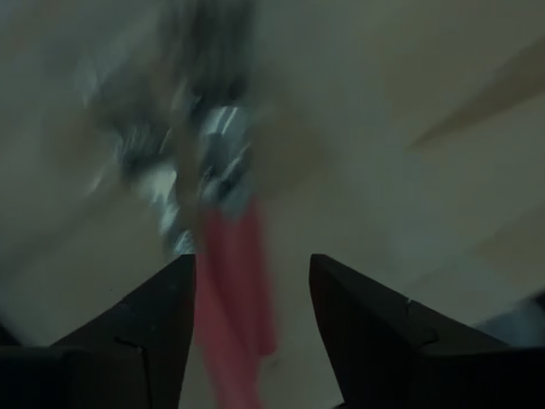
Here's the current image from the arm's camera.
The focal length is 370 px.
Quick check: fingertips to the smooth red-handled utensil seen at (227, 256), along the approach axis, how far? 0.08 m.
